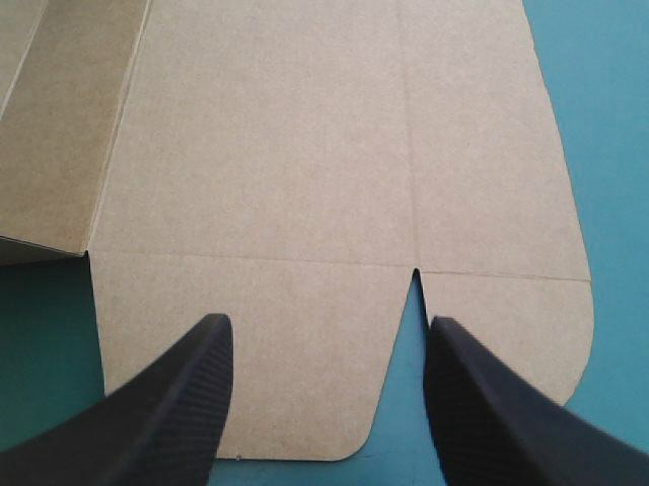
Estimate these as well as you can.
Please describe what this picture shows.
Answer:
The picture shows a partly unfolded piece of brown cardboard with creases and cut flaps lying on a teal surface, with two dark gripper fingers in the foreground.
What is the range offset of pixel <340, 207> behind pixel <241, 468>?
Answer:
roughly 60 mm
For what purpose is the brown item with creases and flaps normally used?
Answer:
It is normally folded into a container for packing, storing or shipping goods.
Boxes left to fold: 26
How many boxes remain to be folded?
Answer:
26 boxes
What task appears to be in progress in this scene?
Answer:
A flattened cardboard box appears to be in the process of being folded or unfolded.
